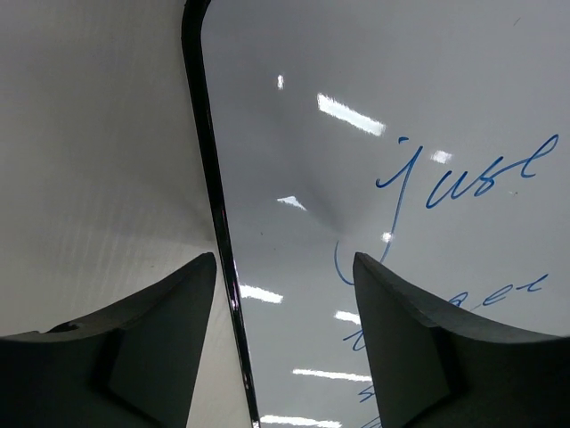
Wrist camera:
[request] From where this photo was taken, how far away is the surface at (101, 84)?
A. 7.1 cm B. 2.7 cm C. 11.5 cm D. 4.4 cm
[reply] C
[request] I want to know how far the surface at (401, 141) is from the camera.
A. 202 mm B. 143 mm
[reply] B
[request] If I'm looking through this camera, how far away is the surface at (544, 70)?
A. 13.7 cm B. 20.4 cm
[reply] A
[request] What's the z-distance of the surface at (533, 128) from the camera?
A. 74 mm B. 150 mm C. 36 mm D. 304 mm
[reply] B
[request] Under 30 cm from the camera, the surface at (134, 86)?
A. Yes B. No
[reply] A
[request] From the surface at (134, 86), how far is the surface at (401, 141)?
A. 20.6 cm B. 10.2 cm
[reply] B
